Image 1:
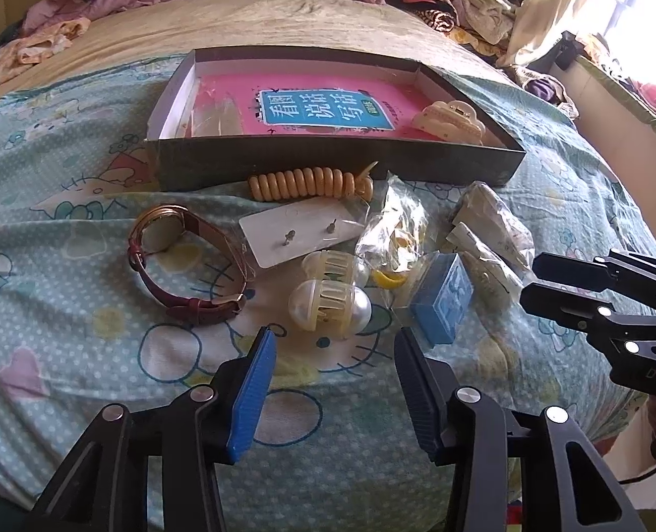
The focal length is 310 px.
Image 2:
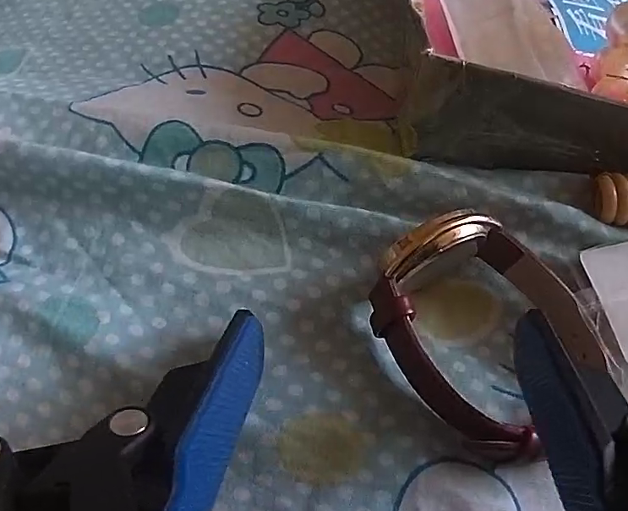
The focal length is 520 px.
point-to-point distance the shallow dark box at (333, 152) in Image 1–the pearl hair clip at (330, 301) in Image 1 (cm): 9.9
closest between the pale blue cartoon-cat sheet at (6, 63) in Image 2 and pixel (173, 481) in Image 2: pixel (173, 481) in Image 2
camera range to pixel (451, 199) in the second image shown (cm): 14.4
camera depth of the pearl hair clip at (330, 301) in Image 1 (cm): 13.6
